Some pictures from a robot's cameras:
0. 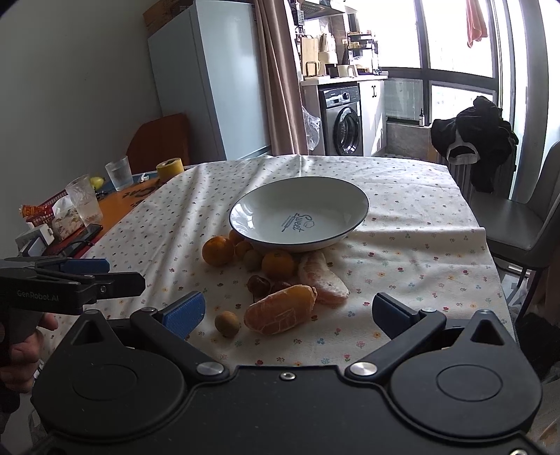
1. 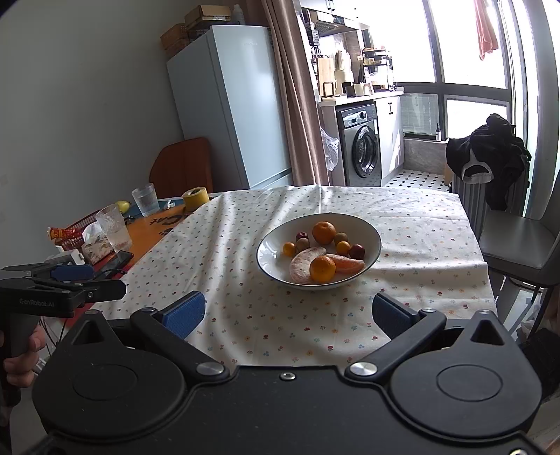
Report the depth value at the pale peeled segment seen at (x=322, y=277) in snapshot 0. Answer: Close to 285 millimetres.
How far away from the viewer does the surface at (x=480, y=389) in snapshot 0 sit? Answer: 39 millimetres.
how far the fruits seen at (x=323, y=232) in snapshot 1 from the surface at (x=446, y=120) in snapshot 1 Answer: Somewhere around 2714 millimetres.
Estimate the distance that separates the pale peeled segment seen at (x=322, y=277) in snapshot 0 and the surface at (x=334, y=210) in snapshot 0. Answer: ~155 millimetres
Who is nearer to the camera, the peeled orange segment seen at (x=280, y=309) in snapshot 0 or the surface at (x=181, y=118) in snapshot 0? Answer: The peeled orange segment seen at (x=280, y=309) in snapshot 0, it seems.
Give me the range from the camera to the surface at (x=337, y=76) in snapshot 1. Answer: 1920 millimetres or so.
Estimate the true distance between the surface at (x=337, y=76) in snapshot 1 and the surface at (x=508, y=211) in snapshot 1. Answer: My estimate is 1700 millimetres.
